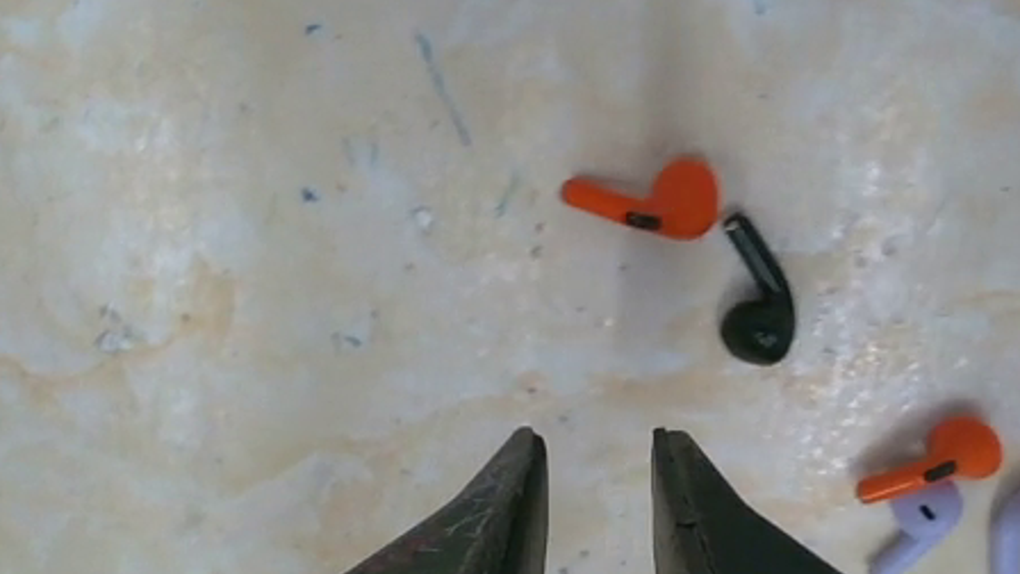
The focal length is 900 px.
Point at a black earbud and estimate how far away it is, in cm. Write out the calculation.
Pixel: (759, 326)
Opposite edges: (757, 363), (760, 233)
Size in the image = sqrt((760 - 757)**2 + (363 - 233)**2) = 130 px
True size ~ 2.9 cm
Depth = focal length * true size / size in the image = 900 * 2.9 / 130 = 20.1 cm
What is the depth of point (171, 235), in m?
0.201
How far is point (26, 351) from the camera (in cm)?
21.4
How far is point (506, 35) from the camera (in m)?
0.181
